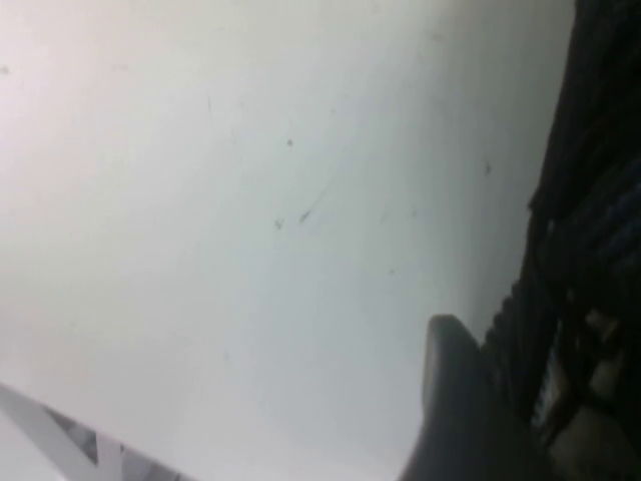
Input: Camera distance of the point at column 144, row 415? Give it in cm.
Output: 27.4 cm
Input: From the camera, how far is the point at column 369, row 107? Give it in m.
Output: 0.214 m
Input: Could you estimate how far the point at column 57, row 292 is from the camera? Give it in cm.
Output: 27.6 cm
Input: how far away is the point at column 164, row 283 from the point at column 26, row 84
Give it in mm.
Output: 103 mm
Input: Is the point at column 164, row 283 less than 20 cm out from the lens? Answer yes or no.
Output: No
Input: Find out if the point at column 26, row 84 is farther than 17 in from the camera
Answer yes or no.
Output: No
